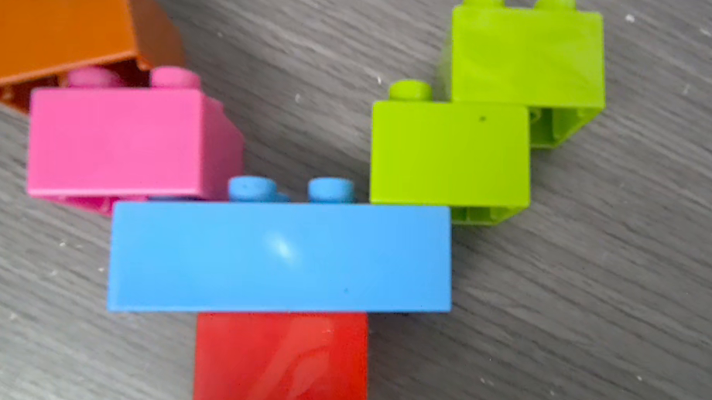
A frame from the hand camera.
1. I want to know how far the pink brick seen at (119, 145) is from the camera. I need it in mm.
approximately 96mm
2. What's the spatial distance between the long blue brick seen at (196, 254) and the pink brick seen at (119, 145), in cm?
approximately 2.4cm
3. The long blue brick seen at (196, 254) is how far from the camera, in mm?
approximately 95mm
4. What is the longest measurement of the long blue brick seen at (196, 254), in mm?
approximately 62mm
